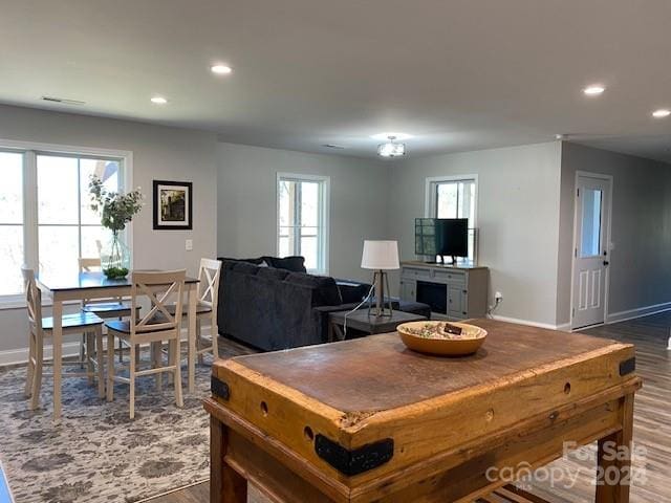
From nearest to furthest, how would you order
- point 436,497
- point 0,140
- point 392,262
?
point 436,497, point 392,262, point 0,140

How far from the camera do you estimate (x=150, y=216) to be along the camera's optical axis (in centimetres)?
535

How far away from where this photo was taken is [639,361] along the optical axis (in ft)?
16.5

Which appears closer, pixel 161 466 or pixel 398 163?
pixel 161 466

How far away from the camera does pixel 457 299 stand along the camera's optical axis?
6.62 m

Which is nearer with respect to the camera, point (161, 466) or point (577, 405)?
point (577, 405)

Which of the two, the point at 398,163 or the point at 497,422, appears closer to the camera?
the point at 497,422

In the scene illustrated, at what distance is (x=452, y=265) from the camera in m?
6.84

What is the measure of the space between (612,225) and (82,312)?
6.70 m

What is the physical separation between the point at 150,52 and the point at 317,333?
2461 millimetres

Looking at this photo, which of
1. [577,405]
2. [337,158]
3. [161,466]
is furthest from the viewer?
[337,158]

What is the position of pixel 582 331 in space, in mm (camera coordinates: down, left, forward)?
(1036, -3188, 6438)

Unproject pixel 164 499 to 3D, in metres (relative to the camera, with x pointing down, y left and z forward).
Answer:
(1.20, 0.83, 2.42)

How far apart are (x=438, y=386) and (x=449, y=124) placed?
418 cm

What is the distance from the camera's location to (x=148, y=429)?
323 cm

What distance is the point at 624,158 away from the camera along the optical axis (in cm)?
714

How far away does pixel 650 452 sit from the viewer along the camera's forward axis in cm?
300

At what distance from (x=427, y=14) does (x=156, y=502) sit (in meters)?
2.70

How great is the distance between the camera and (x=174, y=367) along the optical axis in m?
3.65

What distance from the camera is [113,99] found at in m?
4.20

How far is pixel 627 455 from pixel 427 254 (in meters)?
5.48

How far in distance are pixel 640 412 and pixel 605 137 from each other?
339 cm

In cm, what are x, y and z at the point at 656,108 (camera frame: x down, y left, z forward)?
(-124, -278, 431)
